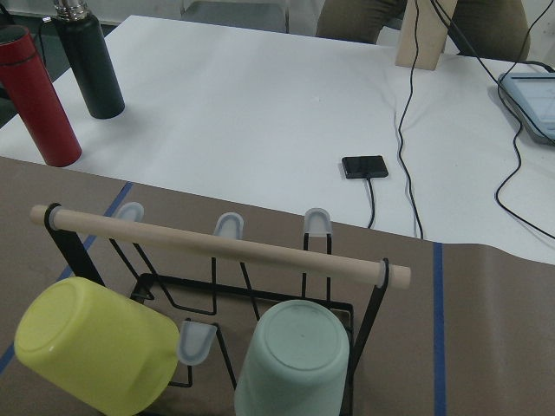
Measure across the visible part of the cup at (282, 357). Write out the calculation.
Real size ≈ 6.2 cm
Edges: (245, 357), (348, 357)
Size in pixels = 348 - 245 = 103 px
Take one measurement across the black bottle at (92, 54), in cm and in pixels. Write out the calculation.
Real size ≈ 7.0 cm
Edges: (69, 64), (107, 49)
Size in pixels = sqrt((107 - 69)^2 + (64 - 49)^2) = 41 px
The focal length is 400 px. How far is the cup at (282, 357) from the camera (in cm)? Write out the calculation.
Distance = focal length * real size / size in pixels = 400 * 6.2 / 103 = 24.1 cm
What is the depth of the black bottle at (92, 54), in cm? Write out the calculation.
Distance = focal length * real size / size in pixels = 400 * 7.0 / 41 = 68.3 cm
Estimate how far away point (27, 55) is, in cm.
57.6
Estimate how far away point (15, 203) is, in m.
0.517
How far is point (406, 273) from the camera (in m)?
0.243
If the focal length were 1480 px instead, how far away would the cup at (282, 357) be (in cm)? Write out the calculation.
Distance = focal length * real size / size in pixels = 1480 * 6.2 / 103 = 89.1 cm
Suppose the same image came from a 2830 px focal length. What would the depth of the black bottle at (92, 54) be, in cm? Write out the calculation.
Distance = focal length * real size / size in pixels = 2830 * 7.0 / 41 = 483.2 cm
